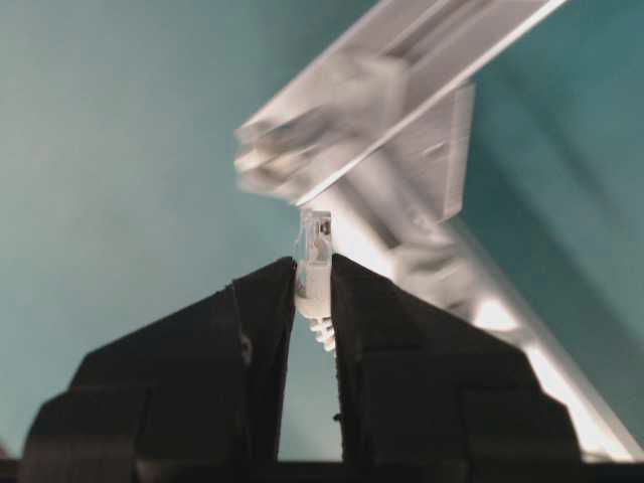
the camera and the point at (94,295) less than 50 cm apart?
yes

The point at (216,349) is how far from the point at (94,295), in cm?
19.3 cm

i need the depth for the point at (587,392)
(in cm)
21.0 cm

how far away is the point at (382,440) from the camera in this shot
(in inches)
2.8 in

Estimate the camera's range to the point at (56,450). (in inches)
2.7 in

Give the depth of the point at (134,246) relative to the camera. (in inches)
9.9 in

